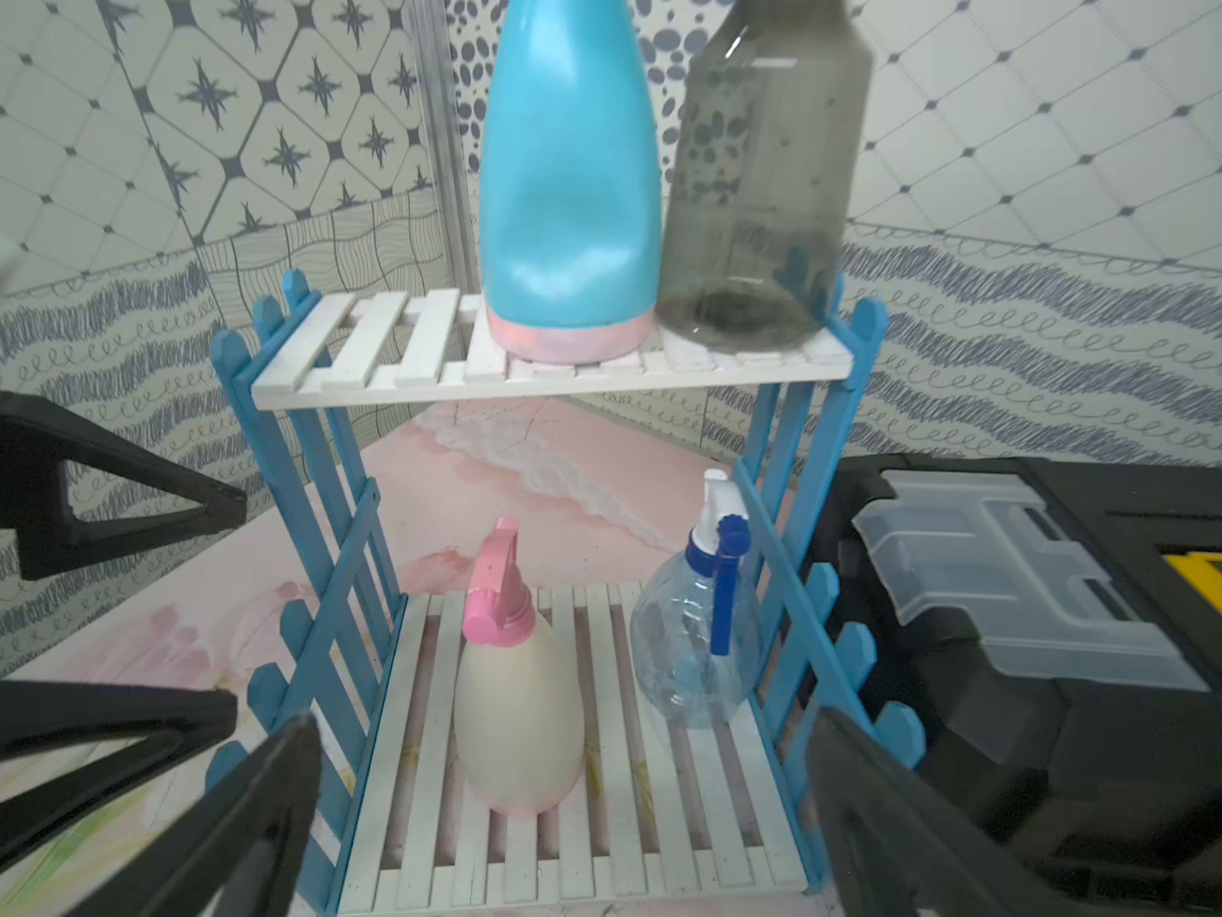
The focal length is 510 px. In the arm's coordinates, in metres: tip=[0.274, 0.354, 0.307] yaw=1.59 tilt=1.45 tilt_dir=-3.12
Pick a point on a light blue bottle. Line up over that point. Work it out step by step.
Light blue bottle: at (567, 176)
Where the gripper would land: below the image
Error right in the image ≈ 0.003 m
Error up in the image ≈ 0.165 m
Image right, in the arm's axes = (cos(yaw), sin(yaw)) = (cos(1.59), sin(1.59)) = (-0.019, 1.000)
Image up, in the arm's axes = (-sin(yaw), cos(yaw)) = (-1.000, -0.019)
Move = error right × image right + error up × image up = 0.003 × (-0.019, 1.000) + 0.165 × (-1.000, -0.019) = (-0.165, 0.000) m
Goal = tip + move = (0.274, 0.354) + (-0.165, 0.000) = (0.109, 0.354) m
Distance to move = √((-0.165)² + 0.000²) = 0.165 m
Lined up before the move (within 0.02 m)? 0.165 ≥ 0.02, so no
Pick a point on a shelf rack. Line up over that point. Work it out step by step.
Shelf rack: at (292, 380)
Where the gripper would land: below the image
Error right in the image ≈ -0.121 m
Error up in the image ≈ 0.153 m
Image right, in the arm's axes = (cos(yaw), sin(yaw)) = (cos(1.59), sin(1.59)) = (-0.019, 1.000)
Image up, in the arm's axes = (-sin(yaw), cos(yaw)) = (-1.000, -0.019)
Move = error right × image right + error up × image up = -0.121 × (-0.019, 1.000) + 0.153 × (-1.000, -0.019) = (-0.151, -0.124) m
Goal = tip + move = (0.274, 0.354) + (-0.151, -0.124) = (0.123, 0.230) m
Distance to move = √((-0.151)² + (-0.124)²) = 0.195 m
Lined up before the move (within 0.02 m)? 0.195 ≥ 0.02, so no
